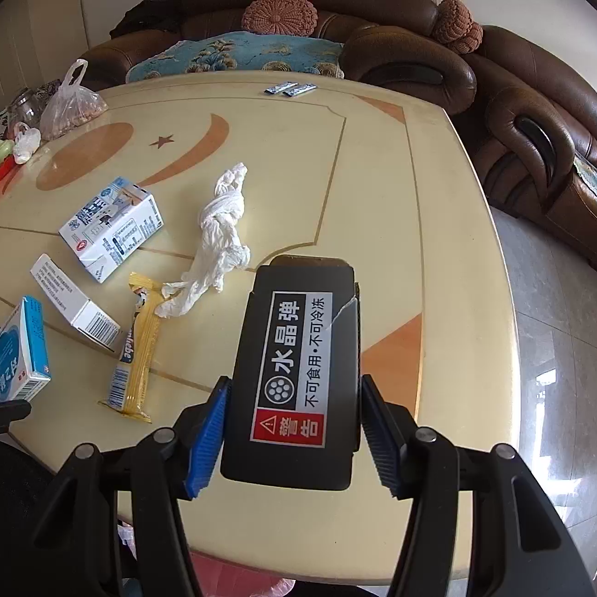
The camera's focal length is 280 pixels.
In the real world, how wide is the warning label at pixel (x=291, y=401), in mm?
It measures about 27 mm.
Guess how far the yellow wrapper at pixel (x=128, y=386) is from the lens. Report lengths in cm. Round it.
Close to 15 cm.
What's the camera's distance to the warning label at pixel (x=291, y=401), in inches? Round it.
Maybe 4 in.
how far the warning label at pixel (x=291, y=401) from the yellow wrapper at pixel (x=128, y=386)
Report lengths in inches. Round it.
Best guess: 5 in.
